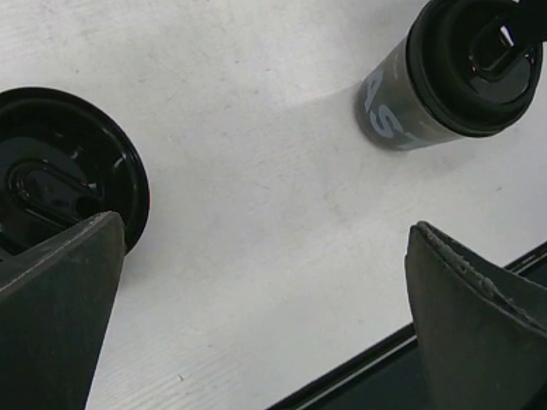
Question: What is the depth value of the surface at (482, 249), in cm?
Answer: Approximately 43.5 centimetres.

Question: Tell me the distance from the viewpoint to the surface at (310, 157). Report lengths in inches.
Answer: I'd say 15.6 inches.

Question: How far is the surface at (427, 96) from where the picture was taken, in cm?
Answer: About 31.3 centimetres from the camera.

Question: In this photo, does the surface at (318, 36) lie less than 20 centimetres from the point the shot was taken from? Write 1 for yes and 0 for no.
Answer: 0

